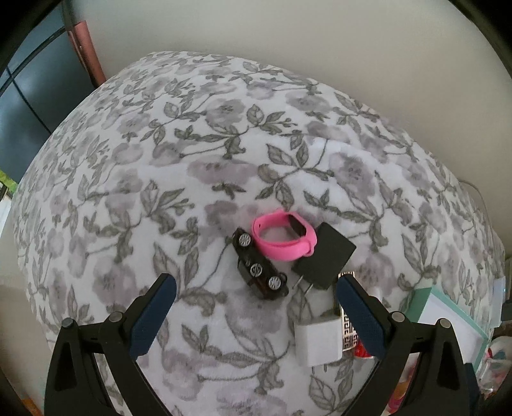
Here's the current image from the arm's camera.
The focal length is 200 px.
1. After mirroring the image top-to-bottom, which would appear higher, the pink wristband or the white charger cube near x=319, y=338?
the white charger cube
2. A graduated filter darkens the photo progressively toward its bottom edge. Which of the white charger cube near x=319, y=338 or the black toy car gets darkened more?
the white charger cube
